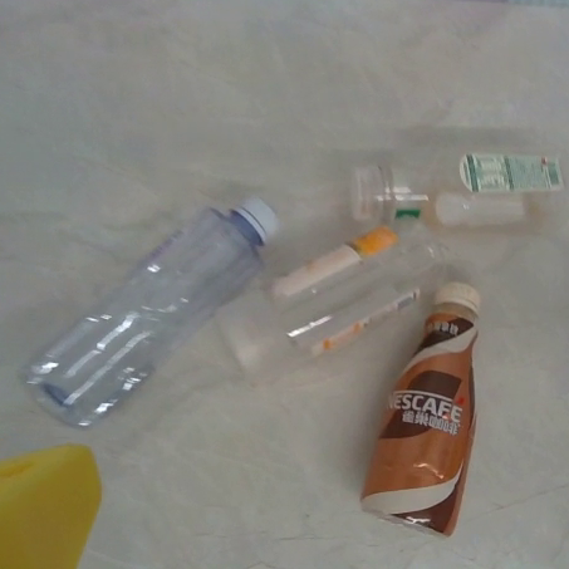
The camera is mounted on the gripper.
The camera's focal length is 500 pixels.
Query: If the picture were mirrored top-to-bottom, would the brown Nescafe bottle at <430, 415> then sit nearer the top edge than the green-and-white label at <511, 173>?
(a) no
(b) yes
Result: b
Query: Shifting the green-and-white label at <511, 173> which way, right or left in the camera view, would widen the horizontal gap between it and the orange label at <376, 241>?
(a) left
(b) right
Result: b
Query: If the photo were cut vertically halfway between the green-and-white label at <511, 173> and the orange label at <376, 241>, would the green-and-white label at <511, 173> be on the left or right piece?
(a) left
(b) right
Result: b
